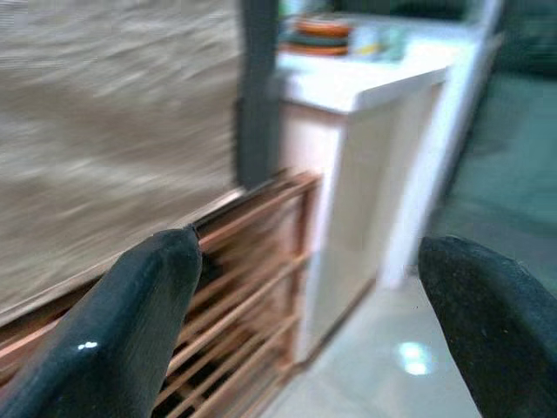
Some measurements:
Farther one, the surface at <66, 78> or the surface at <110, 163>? the surface at <110, 163>
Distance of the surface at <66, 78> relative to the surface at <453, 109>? 866 mm
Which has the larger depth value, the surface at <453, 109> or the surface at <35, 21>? the surface at <453, 109>
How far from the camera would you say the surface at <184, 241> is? 90 mm
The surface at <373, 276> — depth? 1122 mm
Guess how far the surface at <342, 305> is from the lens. 1019 mm
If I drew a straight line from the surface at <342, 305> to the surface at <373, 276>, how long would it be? 169 mm
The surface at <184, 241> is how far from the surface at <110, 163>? 276 mm
